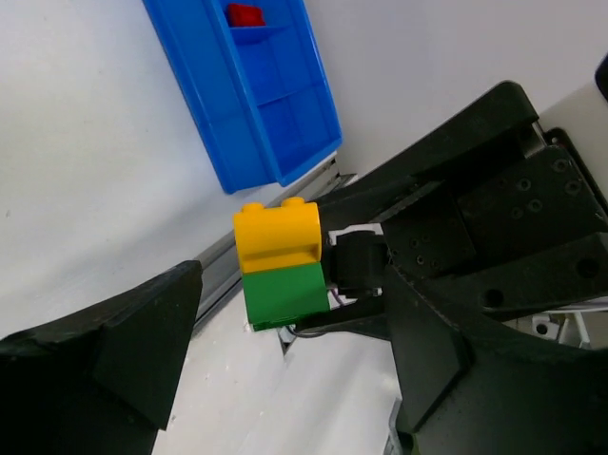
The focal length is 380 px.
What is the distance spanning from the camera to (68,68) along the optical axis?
1.008 ft

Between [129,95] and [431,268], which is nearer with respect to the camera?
[431,268]

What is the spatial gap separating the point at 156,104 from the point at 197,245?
151 millimetres

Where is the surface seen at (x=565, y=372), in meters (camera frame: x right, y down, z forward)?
(0.032, 0.018, 0.045)

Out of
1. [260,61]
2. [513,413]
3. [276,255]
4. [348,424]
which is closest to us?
[513,413]

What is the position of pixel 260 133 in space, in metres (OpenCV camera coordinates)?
(-0.044, -0.096, 0.380)

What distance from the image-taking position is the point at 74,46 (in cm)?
31.4

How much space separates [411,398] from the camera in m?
0.106

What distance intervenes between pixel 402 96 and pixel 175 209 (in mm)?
477

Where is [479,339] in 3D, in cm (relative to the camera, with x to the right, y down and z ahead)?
(3.5, 2.2, 7.3)

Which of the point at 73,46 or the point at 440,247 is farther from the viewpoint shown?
the point at 73,46

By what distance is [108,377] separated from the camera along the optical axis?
0.081 m

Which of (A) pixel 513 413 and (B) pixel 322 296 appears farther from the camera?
(B) pixel 322 296

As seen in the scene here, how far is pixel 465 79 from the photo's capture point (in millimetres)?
617

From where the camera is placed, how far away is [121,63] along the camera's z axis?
350 mm

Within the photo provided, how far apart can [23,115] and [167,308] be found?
25.4cm

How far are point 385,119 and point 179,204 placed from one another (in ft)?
1.515

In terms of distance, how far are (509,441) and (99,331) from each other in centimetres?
8.0

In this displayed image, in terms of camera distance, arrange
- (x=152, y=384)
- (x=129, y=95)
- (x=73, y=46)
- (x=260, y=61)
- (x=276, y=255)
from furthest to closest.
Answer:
(x=260, y=61), (x=129, y=95), (x=73, y=46), (x=276, y=255), (x=152, y=384)

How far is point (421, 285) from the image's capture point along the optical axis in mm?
116

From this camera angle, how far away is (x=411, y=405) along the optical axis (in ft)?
0.346

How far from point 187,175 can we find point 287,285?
11.64 inches

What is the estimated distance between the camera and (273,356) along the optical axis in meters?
0.482
